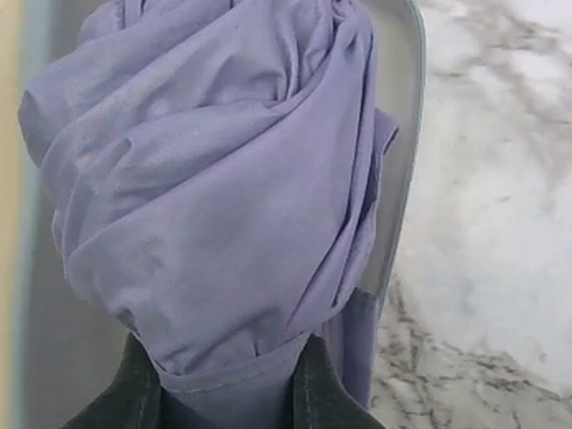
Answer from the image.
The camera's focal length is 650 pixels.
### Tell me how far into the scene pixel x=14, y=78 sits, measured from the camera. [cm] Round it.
~18 centimetres.

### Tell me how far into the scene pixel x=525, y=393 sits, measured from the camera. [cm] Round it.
~26 centimetres.

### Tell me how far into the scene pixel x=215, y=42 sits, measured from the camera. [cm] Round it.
~11 centimetres.

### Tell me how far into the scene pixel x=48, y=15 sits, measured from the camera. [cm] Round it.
~18 centimetres.

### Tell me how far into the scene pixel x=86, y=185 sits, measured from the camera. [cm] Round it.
~10 centimetres.

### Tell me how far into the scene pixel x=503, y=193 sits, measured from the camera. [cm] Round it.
~25 centimetres.

